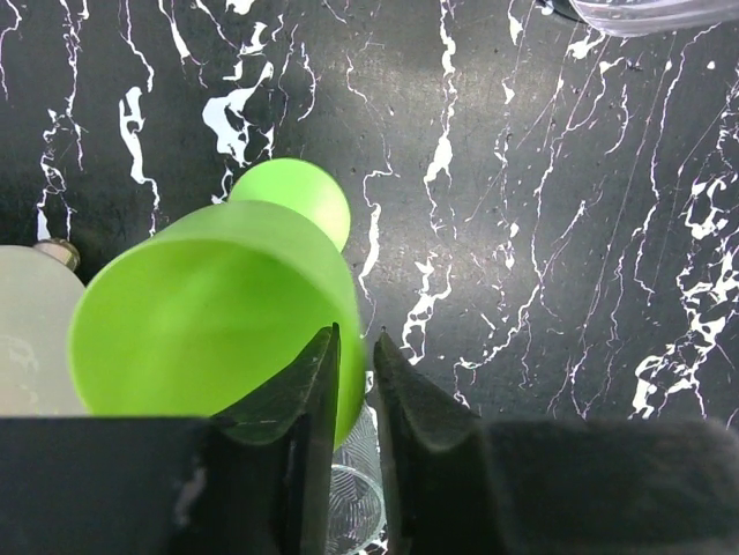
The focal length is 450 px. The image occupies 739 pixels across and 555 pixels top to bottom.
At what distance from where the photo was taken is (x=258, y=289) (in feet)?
0.573

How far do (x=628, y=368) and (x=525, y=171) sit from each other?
17.9 centimetres

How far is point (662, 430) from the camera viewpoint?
0.109 ft

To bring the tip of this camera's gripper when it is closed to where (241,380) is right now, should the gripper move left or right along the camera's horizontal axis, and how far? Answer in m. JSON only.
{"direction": "left", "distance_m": 0.043}

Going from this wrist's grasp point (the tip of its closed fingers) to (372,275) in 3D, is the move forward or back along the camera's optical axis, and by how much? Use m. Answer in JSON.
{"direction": "forward", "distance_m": 0.148}

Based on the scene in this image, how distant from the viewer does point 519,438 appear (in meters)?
0.033

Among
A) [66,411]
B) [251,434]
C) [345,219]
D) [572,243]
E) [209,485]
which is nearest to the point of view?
[209,485]

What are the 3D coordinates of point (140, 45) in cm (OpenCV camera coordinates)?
(-11.8, -12.5, 23.8)

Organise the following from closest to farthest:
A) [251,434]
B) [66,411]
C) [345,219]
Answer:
1. [251,434]
2. [66,411]
3. [345,219]

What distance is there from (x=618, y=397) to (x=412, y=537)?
1.141ft

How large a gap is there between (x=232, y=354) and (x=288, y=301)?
0.095 feet

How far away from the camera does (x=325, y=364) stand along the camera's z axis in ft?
0.375

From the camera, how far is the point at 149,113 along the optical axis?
0.251 m

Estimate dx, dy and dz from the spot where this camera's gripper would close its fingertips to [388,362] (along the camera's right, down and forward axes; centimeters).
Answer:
(0.9, 0.2, -3.6)

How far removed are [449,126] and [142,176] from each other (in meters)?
0.182

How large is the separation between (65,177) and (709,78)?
385 millimetres

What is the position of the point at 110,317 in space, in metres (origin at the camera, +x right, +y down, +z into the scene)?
(-0.072, 0.011, 0.130)

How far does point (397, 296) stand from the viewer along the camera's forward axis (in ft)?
0.997

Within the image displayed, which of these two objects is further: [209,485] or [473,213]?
[473,213]

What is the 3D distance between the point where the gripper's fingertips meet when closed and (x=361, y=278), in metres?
0.149

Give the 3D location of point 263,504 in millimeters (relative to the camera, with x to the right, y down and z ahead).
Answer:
(-12, 27, 54)

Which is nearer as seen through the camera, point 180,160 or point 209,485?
point 209,485

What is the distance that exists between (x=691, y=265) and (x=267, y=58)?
1.018 ft

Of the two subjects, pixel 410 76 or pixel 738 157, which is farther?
pixel 738 157

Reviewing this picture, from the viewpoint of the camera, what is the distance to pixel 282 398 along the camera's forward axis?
0.090 metres

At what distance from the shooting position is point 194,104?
25.1 centimetres

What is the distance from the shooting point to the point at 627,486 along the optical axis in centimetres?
3.1
